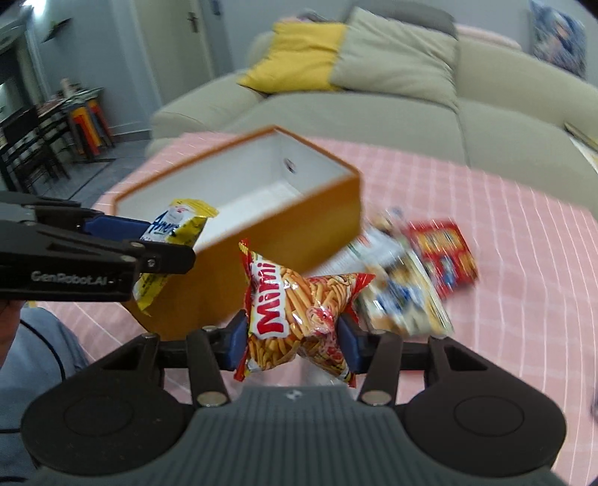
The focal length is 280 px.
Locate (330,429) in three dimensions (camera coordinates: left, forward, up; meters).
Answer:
(-0.007, 0.046, -0.035)

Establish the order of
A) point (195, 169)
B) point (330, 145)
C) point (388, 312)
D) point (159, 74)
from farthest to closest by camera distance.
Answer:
point (159, 74) → point (330, 145) → point (195, 169) → point (388, 312)

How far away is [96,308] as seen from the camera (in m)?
0.364

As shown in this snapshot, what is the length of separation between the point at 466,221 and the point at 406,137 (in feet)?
1.040

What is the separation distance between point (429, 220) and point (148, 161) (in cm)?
74.1

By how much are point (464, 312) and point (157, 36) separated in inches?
111.96

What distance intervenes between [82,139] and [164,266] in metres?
2.852

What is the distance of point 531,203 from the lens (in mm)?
397

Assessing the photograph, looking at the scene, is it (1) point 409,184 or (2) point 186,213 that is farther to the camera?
(1) point 409,184

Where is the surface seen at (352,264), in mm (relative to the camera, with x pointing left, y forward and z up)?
(-67, 322, -14)

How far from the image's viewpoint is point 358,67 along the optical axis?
2.572 ft

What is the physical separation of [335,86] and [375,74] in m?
0.154

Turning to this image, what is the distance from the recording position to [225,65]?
2434mm

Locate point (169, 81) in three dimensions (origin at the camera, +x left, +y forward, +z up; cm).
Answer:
(117.0, 206.6, 158.7)

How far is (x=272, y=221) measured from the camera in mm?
282

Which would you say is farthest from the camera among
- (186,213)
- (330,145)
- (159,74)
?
(159,74)

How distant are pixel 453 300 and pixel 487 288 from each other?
5.8 cm

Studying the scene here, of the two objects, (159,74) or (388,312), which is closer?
(388,312)

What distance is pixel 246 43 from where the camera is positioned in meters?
1.295

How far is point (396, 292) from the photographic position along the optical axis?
260 millimetres

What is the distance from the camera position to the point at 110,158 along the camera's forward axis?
2.009m

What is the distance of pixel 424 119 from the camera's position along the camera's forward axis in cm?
67.0

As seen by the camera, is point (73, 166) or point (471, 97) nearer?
point (471, 97)
